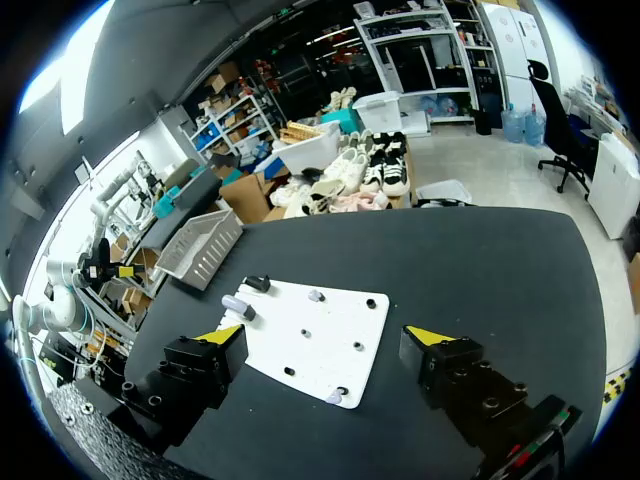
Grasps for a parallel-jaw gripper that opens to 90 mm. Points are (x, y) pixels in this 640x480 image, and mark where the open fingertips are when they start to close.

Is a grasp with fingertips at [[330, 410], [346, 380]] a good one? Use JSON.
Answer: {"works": true}

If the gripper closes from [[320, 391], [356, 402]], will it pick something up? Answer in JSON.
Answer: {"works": true}

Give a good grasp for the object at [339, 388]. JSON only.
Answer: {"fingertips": [[324, 390], [352, 399]]}

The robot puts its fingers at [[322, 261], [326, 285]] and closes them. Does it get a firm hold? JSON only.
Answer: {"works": false, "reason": "misses"}

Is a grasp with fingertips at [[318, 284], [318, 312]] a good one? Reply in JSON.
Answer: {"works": true}

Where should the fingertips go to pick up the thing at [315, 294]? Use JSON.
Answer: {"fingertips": [[308, 304], [327, 291]]}

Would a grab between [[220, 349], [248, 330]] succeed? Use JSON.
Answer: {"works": false, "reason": "misses"}

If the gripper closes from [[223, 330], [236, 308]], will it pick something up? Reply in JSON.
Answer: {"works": false, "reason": "finger_hits_object"}

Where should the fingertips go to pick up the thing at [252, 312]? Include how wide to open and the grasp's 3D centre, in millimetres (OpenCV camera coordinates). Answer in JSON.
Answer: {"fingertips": [[237, 321], [248, 300]], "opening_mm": 44, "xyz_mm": [-142, 104, 339]}

